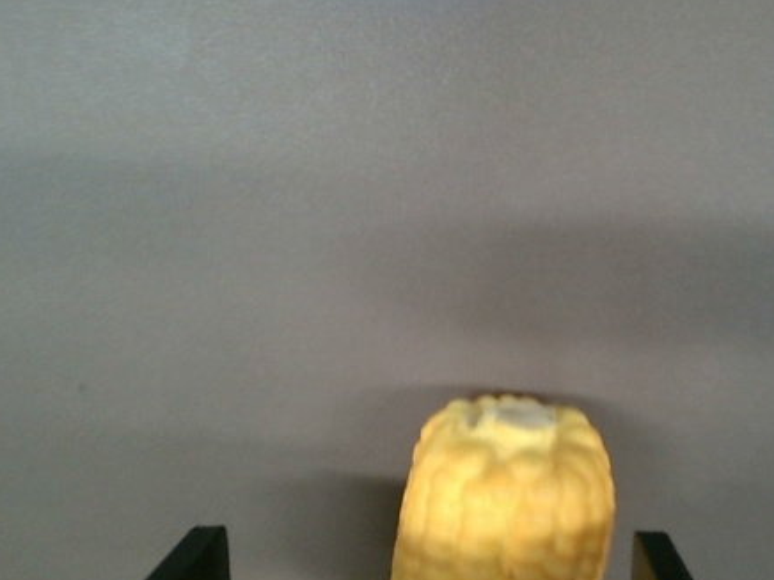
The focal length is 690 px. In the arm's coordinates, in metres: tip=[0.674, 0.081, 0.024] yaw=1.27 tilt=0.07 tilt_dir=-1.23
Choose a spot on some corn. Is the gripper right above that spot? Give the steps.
Corn: at (496, 570)
Spot straight below the gripper: (436, 547)
Offset right in the image ~ 0.015 m
Offset up in the image ~ 0.007 m (as if seen from straight overhead; perspective puts the point's pixel below the landing spot)
Image right, in the arm's axes = (cos(yaw), sin(yaw)) = (cos(1.27), sin(1.27)) = (0.296, 0.955)
Image up, in the arm's axes = (-sin(yaw), cos(yaw)) = (-0.955, 0.296)
Move = offset right * image right + offset up * image up = 0.015 * (0.296, 0.955) + 0.007 * (-0.955, 0.296) = (-0.002, 0.016) m
New position = tip + move = (0.674, 0.081) + (-0.002, 0.016) = (0.672, 0.097) m
Distance to move = sqrt((-0.002)**2 + 0.016**2) = 0.016 m
Lined up (within 0.02 m)? 0.016 < 0.02, so yes
